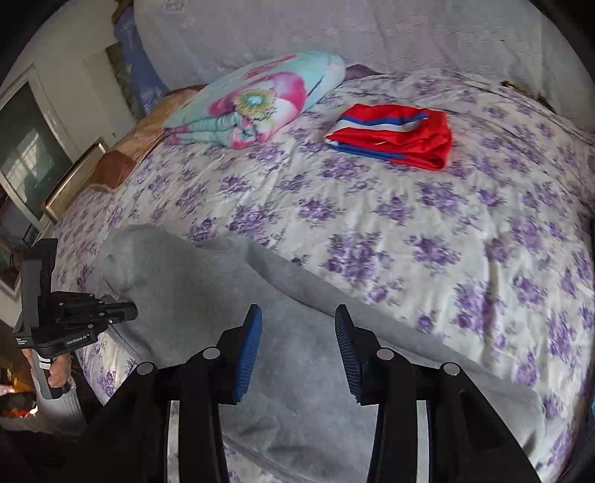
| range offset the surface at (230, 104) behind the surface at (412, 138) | 0.060 m. |
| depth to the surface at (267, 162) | 0.394 m. |
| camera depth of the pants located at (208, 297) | 0.212 m. |
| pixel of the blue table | No blue table visible. |
